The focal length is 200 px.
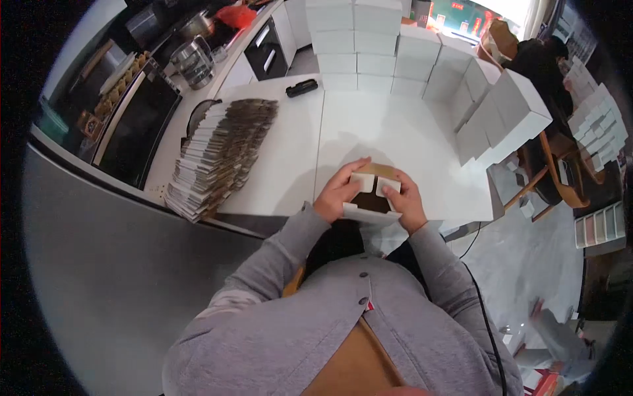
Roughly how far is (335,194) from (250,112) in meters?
0.331

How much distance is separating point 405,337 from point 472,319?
0.701ft

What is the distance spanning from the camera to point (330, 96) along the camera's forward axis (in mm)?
606

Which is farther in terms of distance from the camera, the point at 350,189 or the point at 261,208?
the point at 261,208

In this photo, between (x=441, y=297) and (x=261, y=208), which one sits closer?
(x=441, y=297)

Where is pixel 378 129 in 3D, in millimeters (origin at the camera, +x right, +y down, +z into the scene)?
(141, -218, 579)

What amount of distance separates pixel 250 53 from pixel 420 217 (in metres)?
1.340

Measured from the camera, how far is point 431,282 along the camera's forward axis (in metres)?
0.385

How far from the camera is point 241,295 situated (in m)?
0.332

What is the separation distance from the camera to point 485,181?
1.620 feet

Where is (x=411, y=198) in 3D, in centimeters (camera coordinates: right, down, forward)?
(17.4, -0.6, 41.7)

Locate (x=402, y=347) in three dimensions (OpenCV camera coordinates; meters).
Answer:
(0.092, 0.191, 0.201)

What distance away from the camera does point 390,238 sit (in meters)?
1.328

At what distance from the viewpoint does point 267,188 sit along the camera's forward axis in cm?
54.7

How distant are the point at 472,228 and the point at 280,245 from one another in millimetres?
822

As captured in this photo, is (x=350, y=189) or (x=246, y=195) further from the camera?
(x=246, y=195)

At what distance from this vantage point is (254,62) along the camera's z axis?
106.1cm

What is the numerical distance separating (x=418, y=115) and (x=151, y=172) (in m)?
1.010

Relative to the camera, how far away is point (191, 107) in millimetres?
653

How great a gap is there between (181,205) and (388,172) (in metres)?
0.521

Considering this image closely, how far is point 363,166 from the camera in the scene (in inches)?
17.23
